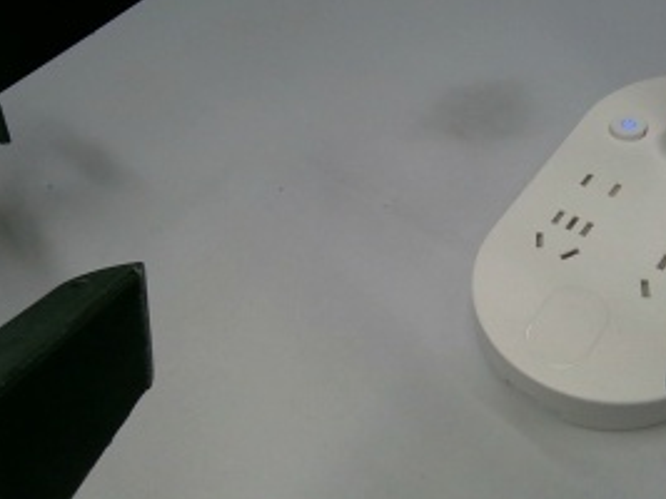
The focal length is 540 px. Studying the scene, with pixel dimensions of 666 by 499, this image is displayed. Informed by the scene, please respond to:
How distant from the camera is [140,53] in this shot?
48.8 centimetres

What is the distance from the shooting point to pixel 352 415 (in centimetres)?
23.5

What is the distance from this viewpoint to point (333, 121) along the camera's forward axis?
35.3 cm

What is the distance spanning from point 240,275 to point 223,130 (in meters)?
0.130

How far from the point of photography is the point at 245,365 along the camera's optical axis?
266 millimetres

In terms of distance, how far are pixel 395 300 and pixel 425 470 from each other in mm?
79

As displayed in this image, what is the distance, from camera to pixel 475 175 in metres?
0.290

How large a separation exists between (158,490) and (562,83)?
301 millimetres

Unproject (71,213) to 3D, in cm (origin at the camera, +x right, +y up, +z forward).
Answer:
(-18.0, 2.5, 38.0)

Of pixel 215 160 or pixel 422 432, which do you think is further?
pixel 215 160

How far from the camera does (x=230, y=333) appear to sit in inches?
11.00

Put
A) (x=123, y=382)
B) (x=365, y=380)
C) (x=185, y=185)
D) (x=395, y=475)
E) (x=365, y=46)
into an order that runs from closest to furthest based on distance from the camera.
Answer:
(x=123, y=382) < (x=395, y=475) < (x=365, y=380) < (x=185, y=185) < (x=365, y=46)

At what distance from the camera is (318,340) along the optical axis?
0.261 metres

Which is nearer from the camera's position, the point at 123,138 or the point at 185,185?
the point at 185,185

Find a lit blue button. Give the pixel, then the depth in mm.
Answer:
(627, 128), 239 mm

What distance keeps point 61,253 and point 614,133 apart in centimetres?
33.1

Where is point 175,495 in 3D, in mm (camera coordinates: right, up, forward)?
(-68, -106, 238)

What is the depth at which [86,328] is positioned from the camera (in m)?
0.075
